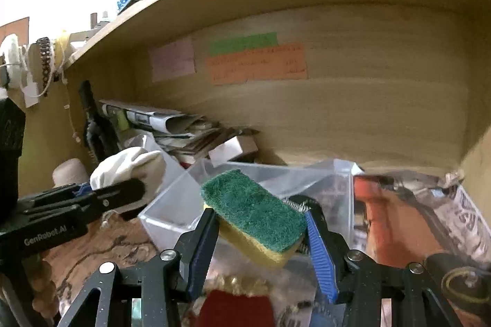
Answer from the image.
Q: In the image, to move the red cloth near (231, 323) to the sponge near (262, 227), is the direction down or up?
A: Up
Q: does moving the sponge to the red cloth near (231, 323) mean bringing it closer to the camera or farther from the camera?
A: Farther
Q: For grasp planning: is the width of the sponge less than 6.6 cm? Return a boolean.
A: True
